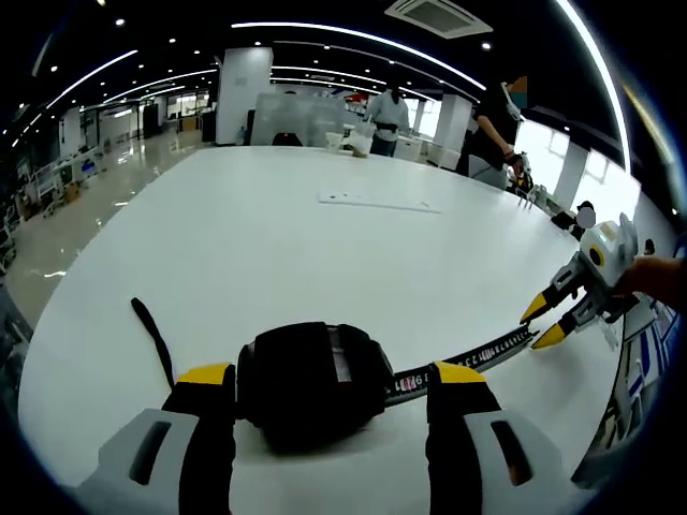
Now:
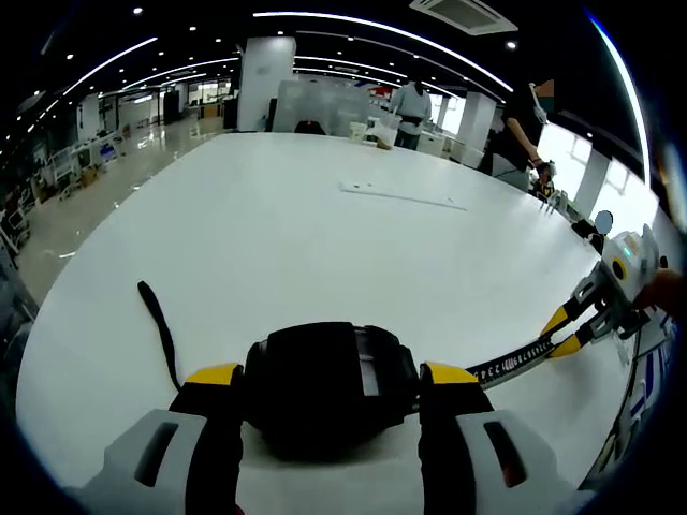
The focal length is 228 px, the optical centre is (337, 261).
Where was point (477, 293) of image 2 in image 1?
[454, 291]
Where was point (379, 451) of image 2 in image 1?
[370, 441]
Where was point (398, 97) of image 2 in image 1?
[375, 105]
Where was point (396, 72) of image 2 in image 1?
[372, 78]
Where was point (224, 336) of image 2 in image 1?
[218, 344]
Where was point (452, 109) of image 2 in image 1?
[428, 113]
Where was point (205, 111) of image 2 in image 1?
[184, 124]
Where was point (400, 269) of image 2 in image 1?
[379, 273]
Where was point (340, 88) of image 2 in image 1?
[317, 97]
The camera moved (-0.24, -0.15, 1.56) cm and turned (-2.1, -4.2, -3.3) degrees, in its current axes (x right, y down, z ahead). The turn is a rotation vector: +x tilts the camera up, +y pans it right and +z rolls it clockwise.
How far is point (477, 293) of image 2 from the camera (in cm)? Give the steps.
In image 1: (454, 291)
Lens distortion: too large to triangulate
Depth by eye: about 24.8 cm
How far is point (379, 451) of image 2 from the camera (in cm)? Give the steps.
In image 1: (370, 441)
Lens distortion: too large to triangulate
Depth by eye: about 11.2 cm
